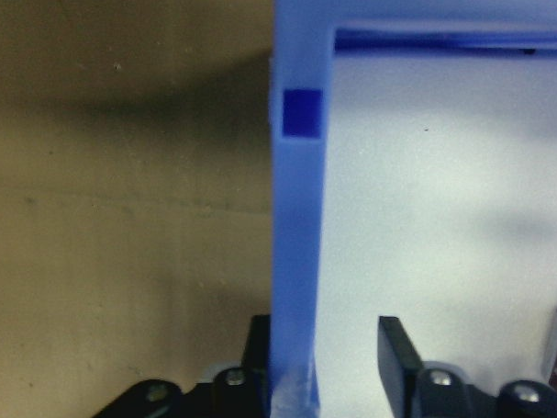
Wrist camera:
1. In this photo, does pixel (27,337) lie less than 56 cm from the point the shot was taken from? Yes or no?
Yes.
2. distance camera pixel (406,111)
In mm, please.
221 mm.
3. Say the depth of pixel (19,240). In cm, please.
26.3 cm.
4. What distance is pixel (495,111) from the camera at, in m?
0.219 m.
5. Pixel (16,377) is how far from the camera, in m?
0.300 m.
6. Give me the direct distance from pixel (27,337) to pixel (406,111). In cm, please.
28.1 cm.
